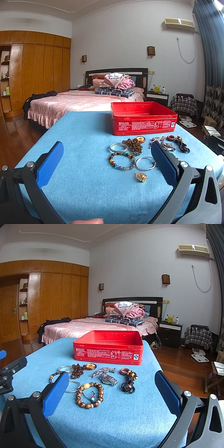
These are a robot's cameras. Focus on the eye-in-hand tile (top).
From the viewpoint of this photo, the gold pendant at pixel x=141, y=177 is 17 cm away.
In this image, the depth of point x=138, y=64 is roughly 247 cm.
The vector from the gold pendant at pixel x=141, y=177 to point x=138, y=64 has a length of 273 cm.
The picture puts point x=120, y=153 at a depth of 25 cm.
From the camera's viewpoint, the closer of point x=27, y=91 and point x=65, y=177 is point x=65, y=177.
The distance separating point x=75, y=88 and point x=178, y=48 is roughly 354 cm.
